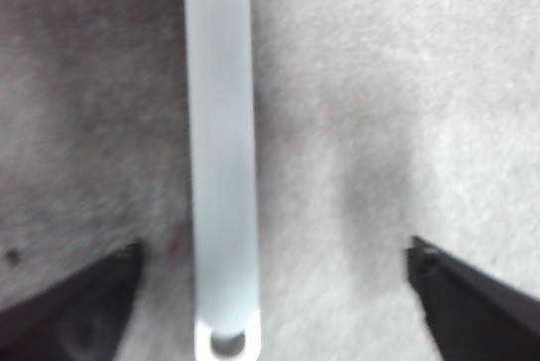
[request] right of the claw: the brush handle located at column 221, row 151?
[reply] no
[request] Which way in the onboard image, up or down, gets the tool pointing at the brush handle located at column 221, row 151? Reply in plain English.
[reply] I'd say up.
[request] How far ahead, along the approach direction, is the brush handle located at column 221, row 151 from the gripper fingers (millimetres)? Reply in plain English.
[reply] 14 mm along the approach axis.
